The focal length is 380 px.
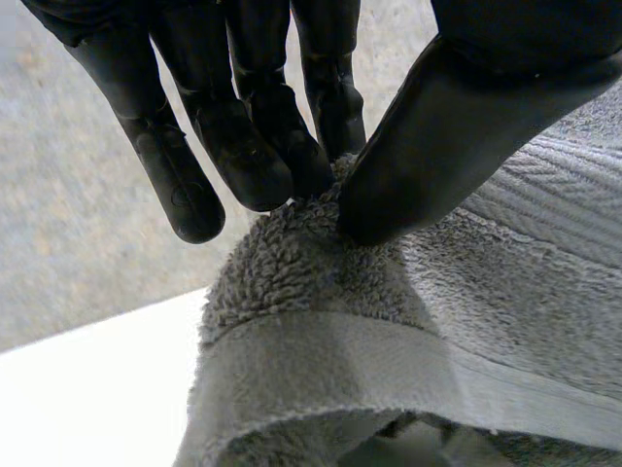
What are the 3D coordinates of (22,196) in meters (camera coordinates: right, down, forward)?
(-0.426, -0.060, 0.557)

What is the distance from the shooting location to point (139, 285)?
2.139 feet

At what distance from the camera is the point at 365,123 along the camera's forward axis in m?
0.787

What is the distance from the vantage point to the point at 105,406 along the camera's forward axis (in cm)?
42.5

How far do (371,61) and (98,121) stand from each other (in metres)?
0.516

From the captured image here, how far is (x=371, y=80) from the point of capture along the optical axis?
2.543 ft

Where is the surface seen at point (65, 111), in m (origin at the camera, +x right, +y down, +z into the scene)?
(-0.365, -0.186, 0.561)

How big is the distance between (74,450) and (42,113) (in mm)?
457

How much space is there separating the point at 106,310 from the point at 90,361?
13.3 cm

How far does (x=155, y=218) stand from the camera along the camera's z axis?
64.4 centimetres

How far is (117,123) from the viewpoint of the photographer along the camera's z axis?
0.593m

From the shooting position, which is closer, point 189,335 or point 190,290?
point 189,335

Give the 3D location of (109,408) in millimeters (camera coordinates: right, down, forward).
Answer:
(-225, 190, 420)

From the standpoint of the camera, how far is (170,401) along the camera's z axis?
1.364ft

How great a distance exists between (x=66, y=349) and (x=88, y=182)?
25.5cm

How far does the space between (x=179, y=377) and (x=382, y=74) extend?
0.673 metres

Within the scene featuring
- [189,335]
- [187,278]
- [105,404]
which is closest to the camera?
[105,404]

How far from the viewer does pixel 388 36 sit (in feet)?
2.535

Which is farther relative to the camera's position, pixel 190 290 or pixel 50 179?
pixel 190 290

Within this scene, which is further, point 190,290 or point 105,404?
point 190,290

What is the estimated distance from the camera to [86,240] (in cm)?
60.5

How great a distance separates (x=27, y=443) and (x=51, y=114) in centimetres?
43.4

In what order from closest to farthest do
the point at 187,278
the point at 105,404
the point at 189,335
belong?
the point at 105,404 → the point at 189,335 → the point at 187,278
